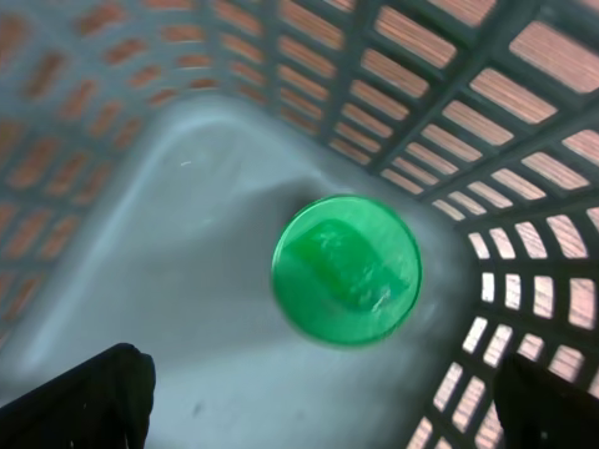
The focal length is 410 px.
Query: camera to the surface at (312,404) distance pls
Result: 25.2 centimetres
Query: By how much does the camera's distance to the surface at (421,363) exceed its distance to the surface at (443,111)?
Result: 10.2 centimetres
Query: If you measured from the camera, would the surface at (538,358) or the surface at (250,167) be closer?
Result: The surface at (538,358)
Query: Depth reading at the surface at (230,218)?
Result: 26.0 centimetres
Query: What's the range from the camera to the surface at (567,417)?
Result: 6.7 centimetres
